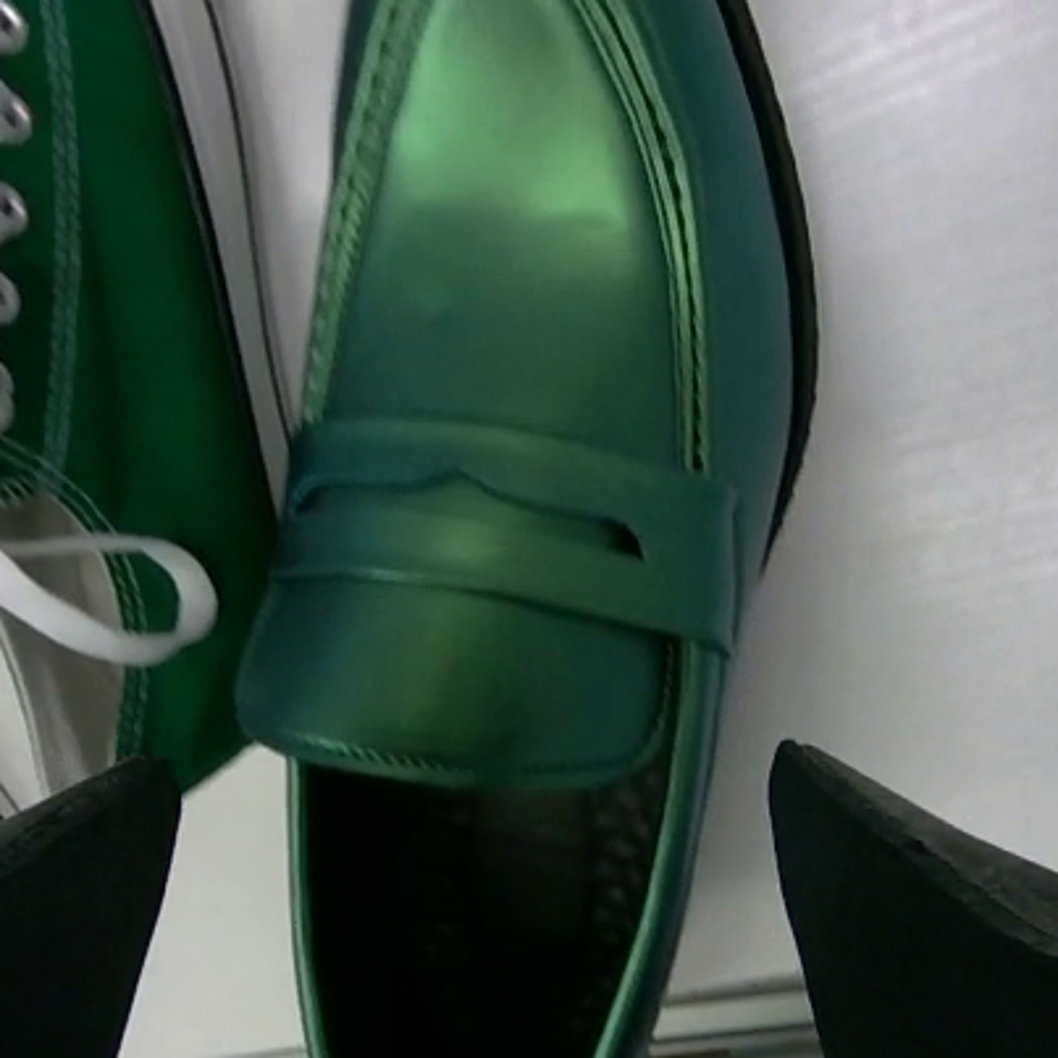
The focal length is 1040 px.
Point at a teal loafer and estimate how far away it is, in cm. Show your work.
Pixel: (550, 444)
Edges: (271, 571), (731, 649)
Apparent size = √((731 - 271)² + (649 - 571)²) = 467 px
Actual size ≈ 8.9 cm
Depth = focal length · actual size / apparent size = 1040 · 8.9 / 467 = 19.8 cm
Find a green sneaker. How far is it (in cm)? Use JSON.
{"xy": [19, 182], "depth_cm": 20.8}
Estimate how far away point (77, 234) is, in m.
0.215
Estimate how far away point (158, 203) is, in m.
0.222
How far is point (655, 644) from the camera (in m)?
0.192
